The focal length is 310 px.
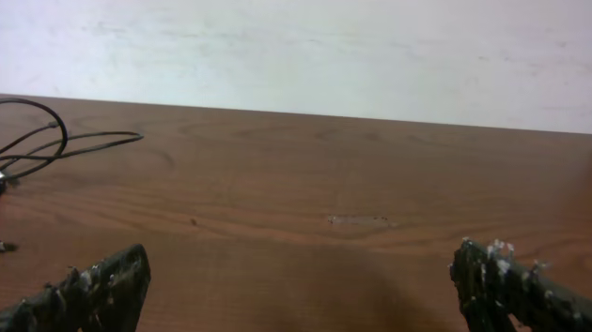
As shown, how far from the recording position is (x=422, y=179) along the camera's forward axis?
43.2 centimetres

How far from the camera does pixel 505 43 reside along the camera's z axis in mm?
503

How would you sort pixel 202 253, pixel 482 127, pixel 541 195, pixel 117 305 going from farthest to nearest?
pixel 482 127
pixel 541 195
pixel 202 253
pixel 117 305

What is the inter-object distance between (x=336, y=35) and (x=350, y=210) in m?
0.31

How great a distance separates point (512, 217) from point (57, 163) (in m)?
0.61

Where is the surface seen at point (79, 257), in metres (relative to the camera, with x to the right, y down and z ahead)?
(-0.213, 0.090, 0.297)

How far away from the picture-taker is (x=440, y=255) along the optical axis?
31.6 centimetres

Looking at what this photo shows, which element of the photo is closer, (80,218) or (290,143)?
(80,218)

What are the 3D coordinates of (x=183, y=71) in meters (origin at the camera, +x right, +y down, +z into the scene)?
(-0.213, -0.179, 0.575)

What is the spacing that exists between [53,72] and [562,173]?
3.029ft

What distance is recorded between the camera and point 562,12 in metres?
0.48

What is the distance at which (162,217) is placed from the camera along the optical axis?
1.141ft

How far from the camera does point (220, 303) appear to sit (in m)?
0.26

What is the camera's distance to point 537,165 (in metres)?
0.48

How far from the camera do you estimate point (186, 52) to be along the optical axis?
0.56m

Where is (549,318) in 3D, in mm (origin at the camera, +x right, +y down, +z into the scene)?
(51, 31, 61)

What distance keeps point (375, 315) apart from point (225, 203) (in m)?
0.21

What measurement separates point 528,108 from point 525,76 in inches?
2.52

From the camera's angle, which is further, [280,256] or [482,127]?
[482,127]

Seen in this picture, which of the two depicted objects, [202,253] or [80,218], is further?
[80,218]

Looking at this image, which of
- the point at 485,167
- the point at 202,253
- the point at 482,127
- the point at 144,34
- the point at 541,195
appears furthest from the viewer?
the point at 482,127

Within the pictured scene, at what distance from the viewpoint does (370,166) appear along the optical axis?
45.5 cm

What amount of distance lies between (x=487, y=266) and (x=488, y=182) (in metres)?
0.42
